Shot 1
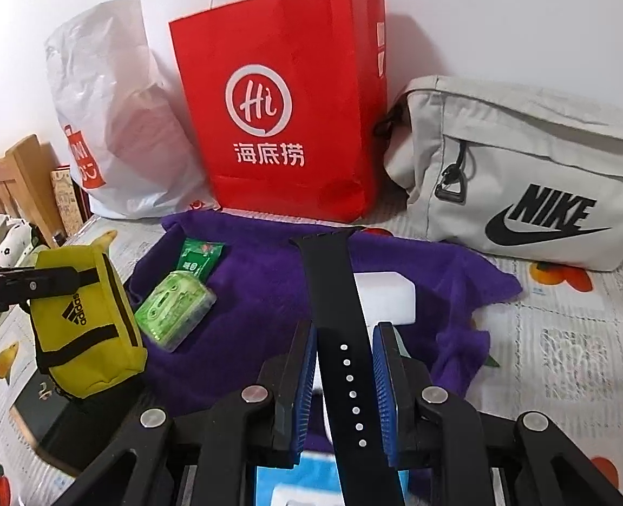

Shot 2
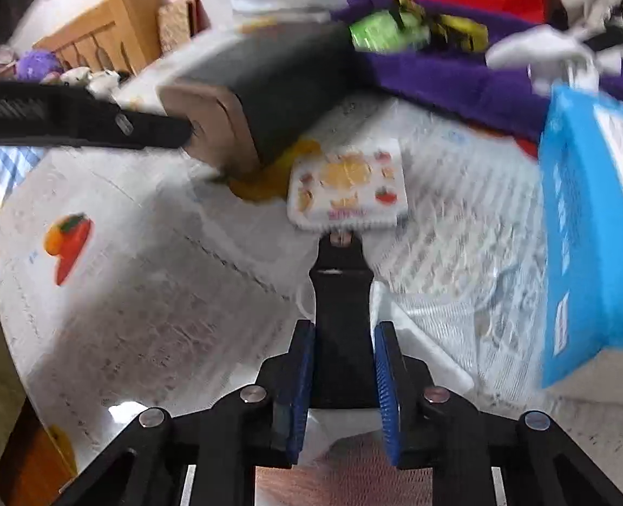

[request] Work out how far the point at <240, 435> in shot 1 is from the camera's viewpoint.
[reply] ~0.063 m
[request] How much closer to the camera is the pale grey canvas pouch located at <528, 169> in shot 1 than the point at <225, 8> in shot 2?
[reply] 0.380 m
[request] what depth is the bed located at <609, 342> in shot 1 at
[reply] ~0.221 m
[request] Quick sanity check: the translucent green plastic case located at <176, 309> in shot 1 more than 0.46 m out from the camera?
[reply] no
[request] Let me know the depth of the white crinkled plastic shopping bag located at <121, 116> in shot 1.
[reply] ~0.351 m
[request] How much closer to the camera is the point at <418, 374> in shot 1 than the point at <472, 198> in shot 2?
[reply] 0.084 m
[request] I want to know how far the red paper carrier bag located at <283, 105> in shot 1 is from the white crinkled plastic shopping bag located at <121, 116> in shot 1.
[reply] ~0.217 m
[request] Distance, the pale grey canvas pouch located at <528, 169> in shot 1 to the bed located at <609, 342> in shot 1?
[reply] ~0.196 m
